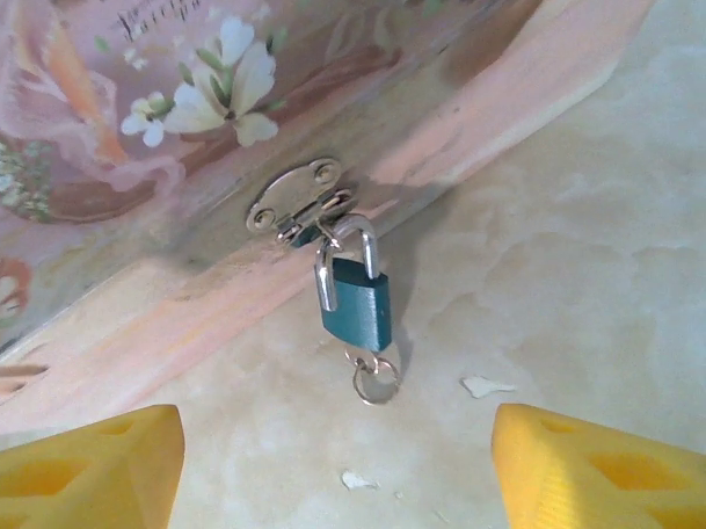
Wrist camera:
If the photo were rotated 90 degrees clockwise, which would be further right: the padlock or the metal hasp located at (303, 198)? Answer: the metal hasp
If the image is covered over from the bottom upward, is the metal hasp hidden before the padlock? Answer: no
